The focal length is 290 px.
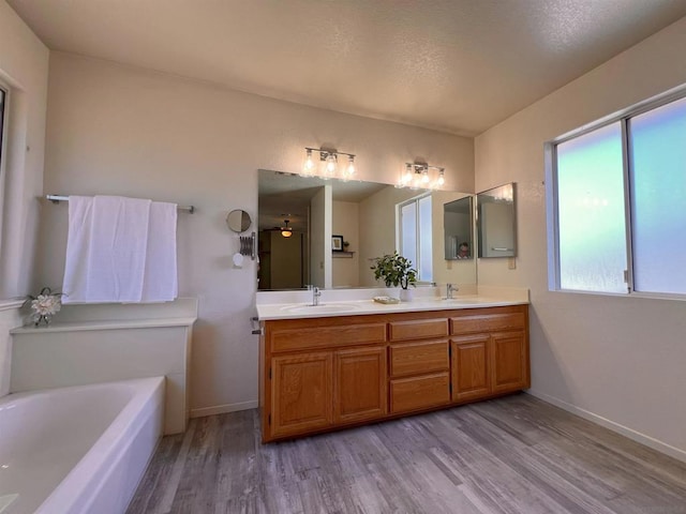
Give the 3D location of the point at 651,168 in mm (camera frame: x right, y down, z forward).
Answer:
(1975, -567, 1881)

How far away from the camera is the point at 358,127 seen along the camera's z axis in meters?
2.71

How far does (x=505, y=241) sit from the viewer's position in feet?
9.14

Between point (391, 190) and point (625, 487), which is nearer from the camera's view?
point (625, 487)

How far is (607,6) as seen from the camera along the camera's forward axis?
5.20 feet

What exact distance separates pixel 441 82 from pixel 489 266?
1.78 m

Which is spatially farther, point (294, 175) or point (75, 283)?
point (294, 175)

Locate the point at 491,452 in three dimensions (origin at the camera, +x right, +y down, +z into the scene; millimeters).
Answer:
(887, 1168, 1753)

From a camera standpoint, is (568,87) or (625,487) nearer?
(625,487)

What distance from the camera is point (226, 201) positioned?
2.29 meters

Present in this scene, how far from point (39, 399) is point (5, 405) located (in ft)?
0.39

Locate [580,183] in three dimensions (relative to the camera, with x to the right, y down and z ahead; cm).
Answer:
(186, -58, 230)

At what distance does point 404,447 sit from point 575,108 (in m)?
2.71

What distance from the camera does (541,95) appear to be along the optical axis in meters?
2.43

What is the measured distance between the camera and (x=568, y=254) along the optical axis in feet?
7.77

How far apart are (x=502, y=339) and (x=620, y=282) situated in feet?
2.93

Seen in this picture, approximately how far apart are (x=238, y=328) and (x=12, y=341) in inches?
49.2

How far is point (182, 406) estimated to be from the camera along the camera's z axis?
6.38ft

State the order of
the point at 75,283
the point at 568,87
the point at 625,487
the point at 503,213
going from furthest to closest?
the point at 503,213 > the point at 568,87 > the point at 75,283 > the point at 625,487

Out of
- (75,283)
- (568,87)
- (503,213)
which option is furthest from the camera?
(503,213)

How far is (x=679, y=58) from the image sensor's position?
1695 mm

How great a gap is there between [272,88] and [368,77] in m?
0.76

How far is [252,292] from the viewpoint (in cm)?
233
